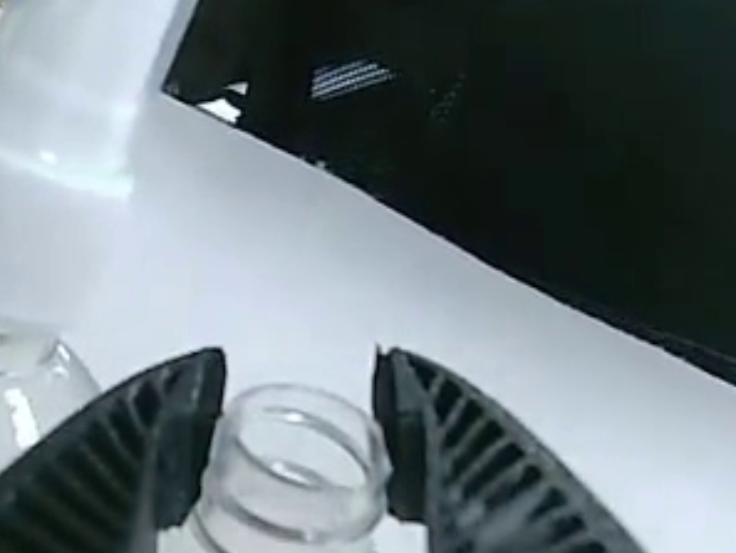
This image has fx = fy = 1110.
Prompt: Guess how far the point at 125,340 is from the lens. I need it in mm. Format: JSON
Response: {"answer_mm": 313}

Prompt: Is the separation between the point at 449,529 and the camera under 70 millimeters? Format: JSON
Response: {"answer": false}

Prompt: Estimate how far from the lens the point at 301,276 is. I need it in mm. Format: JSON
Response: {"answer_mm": 378}

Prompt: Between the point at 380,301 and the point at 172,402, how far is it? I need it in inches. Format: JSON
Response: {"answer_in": 10.2}

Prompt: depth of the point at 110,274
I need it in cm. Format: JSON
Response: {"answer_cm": 33.8}

